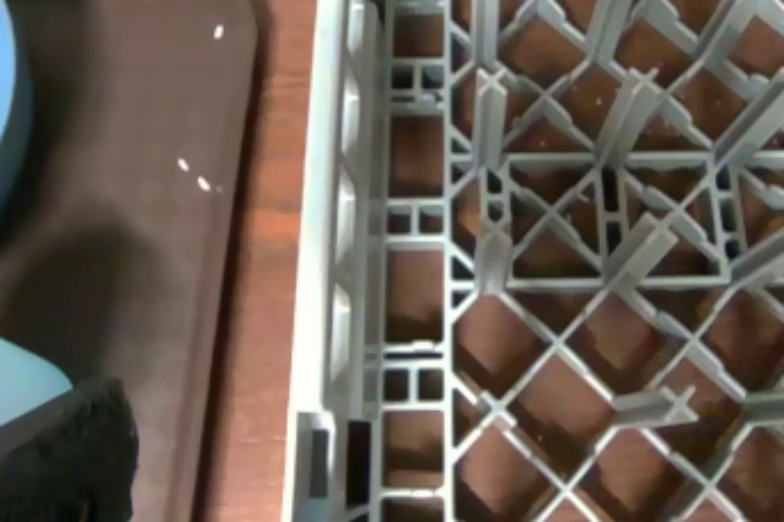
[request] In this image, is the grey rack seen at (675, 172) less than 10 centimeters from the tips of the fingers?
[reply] nope
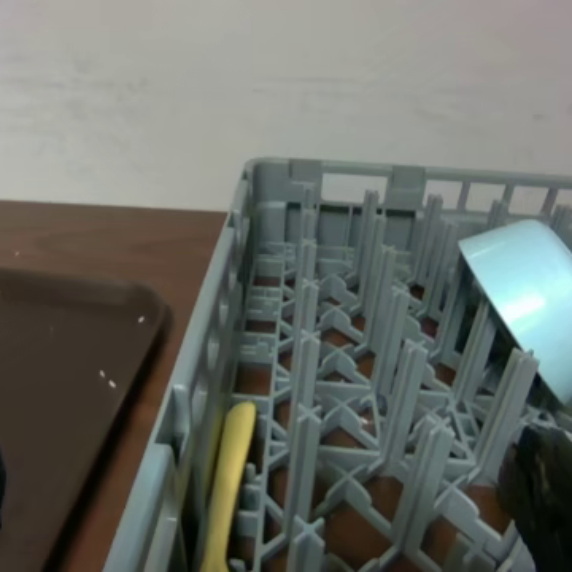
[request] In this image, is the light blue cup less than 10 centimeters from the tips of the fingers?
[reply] nope
